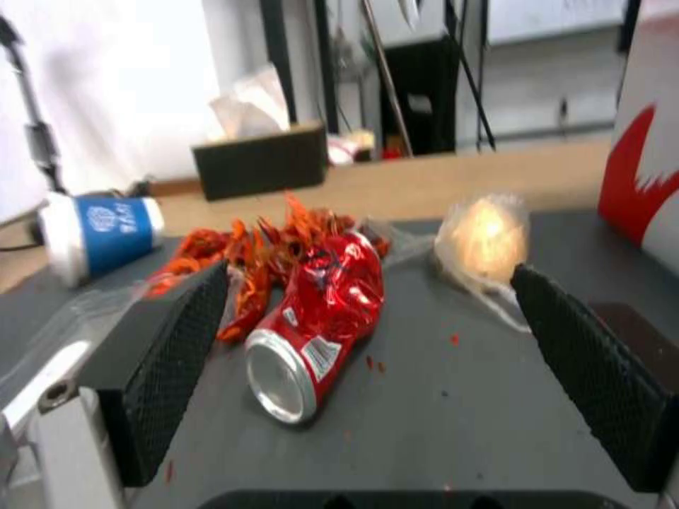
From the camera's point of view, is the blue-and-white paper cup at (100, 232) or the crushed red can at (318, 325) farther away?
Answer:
The blue-and-white paper cup is the more distant one.
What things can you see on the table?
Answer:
A can, a paper cup, a tissue box, crayfish shells, plastic bags and a round yellowish item in clear plastic.
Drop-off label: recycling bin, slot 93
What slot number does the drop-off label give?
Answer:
The label gives slot 93.
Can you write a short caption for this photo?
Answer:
A robot gripper faces a messy table with leftovers and rubbish waiting to be cleared.
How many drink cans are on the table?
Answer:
There is one drink can on the table.
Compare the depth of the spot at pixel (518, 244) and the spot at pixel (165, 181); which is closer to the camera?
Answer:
the spot at pixel (518, 244)
